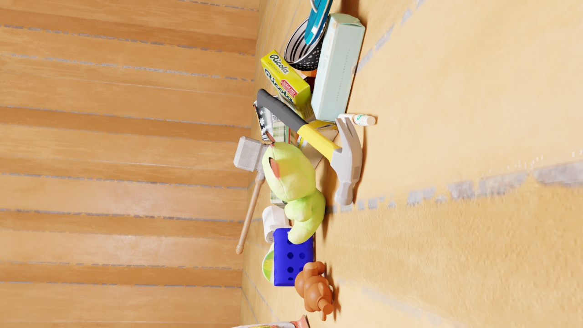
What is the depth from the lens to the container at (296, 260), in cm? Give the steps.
Edges: (289, 228), (289, 286)
Actual span across the view ≈ 12.5 cm
Apparent span = 286 − 228 = 58 px
Focal length ≈ 420 px
Depth = focal length × actual span ÷ apparent span = 420 × 12.5 ÷ 58 = 90.5 cm
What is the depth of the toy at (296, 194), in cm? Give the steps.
Edges: (269, 133), (309, 238)
Actual span across the view ≈ 21.6 cm
Apparent span = √((309 − 269)² + (238 − 133)²) = 112 px
Depth = focal length × actual span ÷ apparent span = 420 × 21.6 ÷ 112 = 81.0 cm
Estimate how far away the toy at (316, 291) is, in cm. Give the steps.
Edges: (307, 262), (324, 321)
Actual span across the view ≈ 10.8 cm
Apparent span = √((324 − 307)² + (321 − 262)²) = 61 px
Depth = focal length × actual span ÷ apparent span = 420 × 10.8 ÷ 61 = 74.4 cm
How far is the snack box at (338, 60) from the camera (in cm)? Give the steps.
Edges: (349, 15), (323, 120)
Actual span across the view ≈ 18.9 cm
Apparent span = √((349 − 323)² + (120 − 15)²) = 108 px
Depth = focal length × actual span ÷ apparent span = 420 × 18.9 ÷ 108 = 73.5 cm
